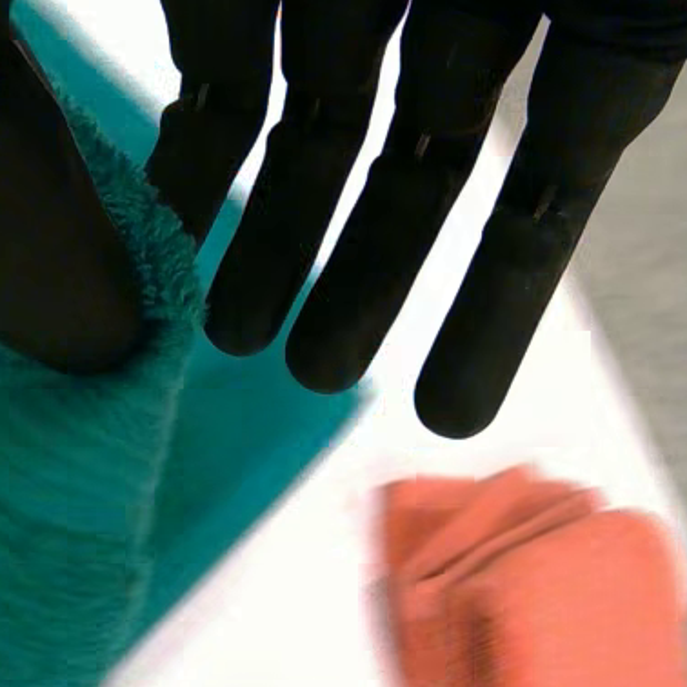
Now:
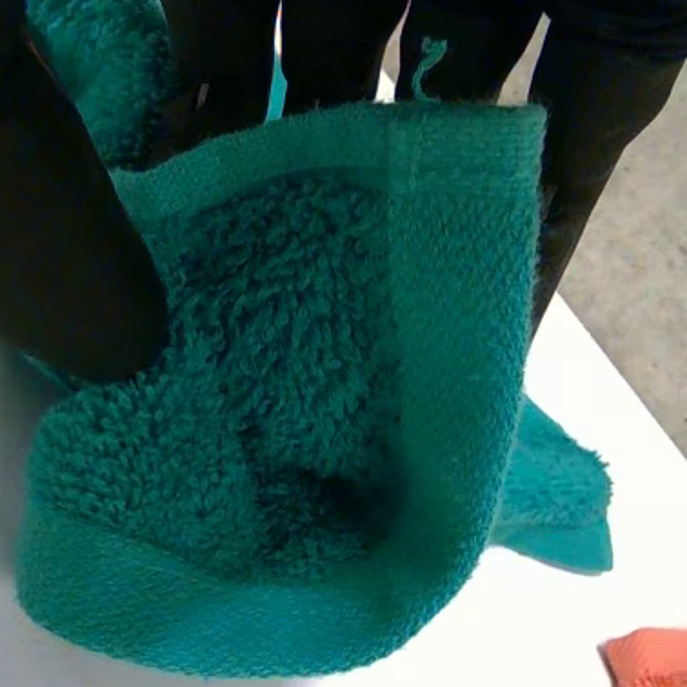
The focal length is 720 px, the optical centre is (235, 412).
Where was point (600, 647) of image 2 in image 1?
[381, 487]
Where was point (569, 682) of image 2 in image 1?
[338, 507]
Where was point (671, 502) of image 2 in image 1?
[542, 374]
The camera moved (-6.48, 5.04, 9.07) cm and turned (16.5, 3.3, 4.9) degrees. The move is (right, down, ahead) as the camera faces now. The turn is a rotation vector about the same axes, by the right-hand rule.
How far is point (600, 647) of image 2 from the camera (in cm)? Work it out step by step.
Same point in image 1: (381, 487)
Lens distortion: small
Corrected for the turn = (381, 487) rotated by (-16.5, -3.3, -4.9) degrees = (363, 695)
Parallax in x = 363 - 600 = -237 px
Pixels from centre = 363 - 235 = 128 px
Depth = (focal length * move right - pixels from centre * move ahead) / parallax = (720 * (-6.48) - 128 * 9.07) / (-237) = (-4665.6 - 1160.96) / (-237) = -5826.56 / (-237) = 24.6 cm
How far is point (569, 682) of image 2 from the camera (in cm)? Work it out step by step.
Same point in image 1: (338, 507)
Lens distortion: small
Corrected for the turn = (338, 507) rotated by (-16.5, -3.3, -4.9) degrees = (320, 723)
Parallax in x = 320 - 569 = -249 px
Pixels from centre = 320 - 235 = 85 px
Depth = (focal length * move right - pixels from centre * move ahead) / parallax = (720 * (-6.48) - 85 * 9.07) / (-249) = (-4665.6 - 770.95) / (-249) = -5436.55 / (-249) = 21.8 cm
